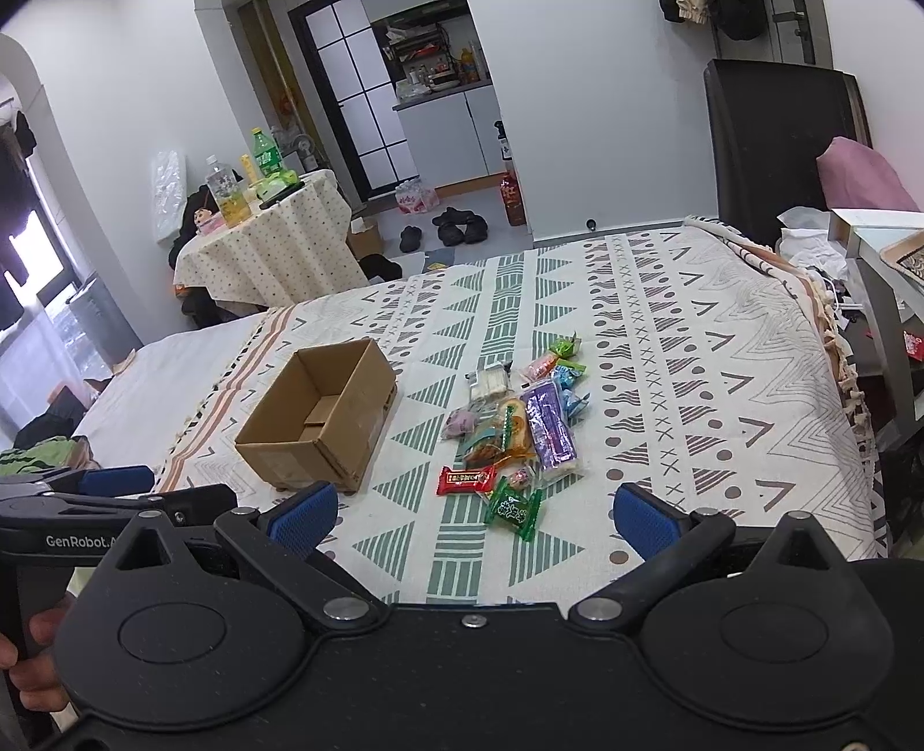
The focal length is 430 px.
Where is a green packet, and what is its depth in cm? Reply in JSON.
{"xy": [508, 504], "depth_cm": 40.8}
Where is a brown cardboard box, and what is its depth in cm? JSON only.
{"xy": [335, 444], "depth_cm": 47.3}
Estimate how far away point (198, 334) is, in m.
1.154
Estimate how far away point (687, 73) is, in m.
1.190
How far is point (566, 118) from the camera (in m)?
1.434
